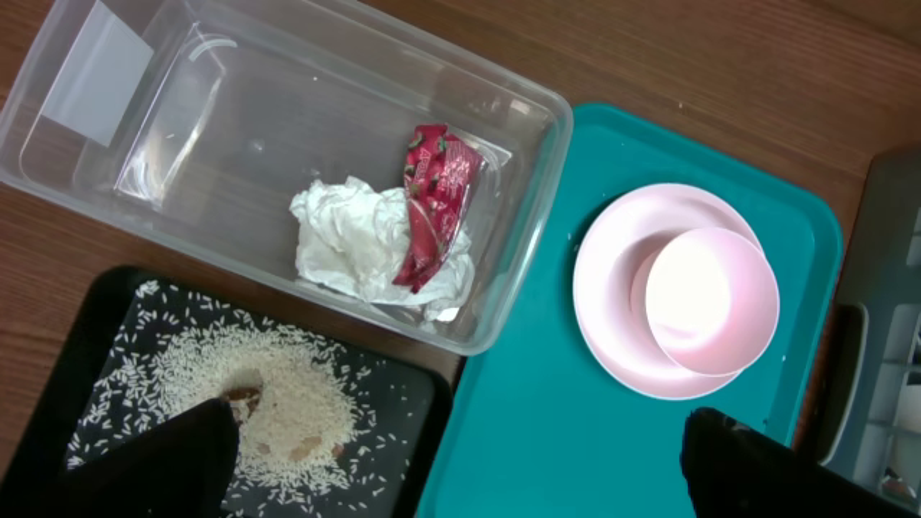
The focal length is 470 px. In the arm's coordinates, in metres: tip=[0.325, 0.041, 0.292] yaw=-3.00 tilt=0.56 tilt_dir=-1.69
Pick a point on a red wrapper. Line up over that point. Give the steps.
Red wrapper: pixel (442, 160)
Where the gripper would land: (406, 337)
Offset right in the image ≈ 0.027 m
Offset up in the image ≈ 0.133 m
Image right, in the arm's axes = (cos(yaw), sin(yaw)) = (cos(-3.00), sin(-3.00)) = (-0.990, -0.141)
Image up, in the arm's axes = (-sin(yaw), cos(yaw)) = (0.141, -0.990)
Move = offset right × image right + offset up × image up = 0.027 × (-0.990, -0.141) + 0.133 × (0.141, -0.990) = (-0.008, -0.135) m
Target = tip + move = (0.325, 0.041) + (-0.008, -0.135) = (0.317, -0.094) m
Distance to move = √((-0.008)² + (-0.135)²) = 0.135 m
Lined up before moving (within 0.02 m)? 0.135 ≥ 0.02, so no
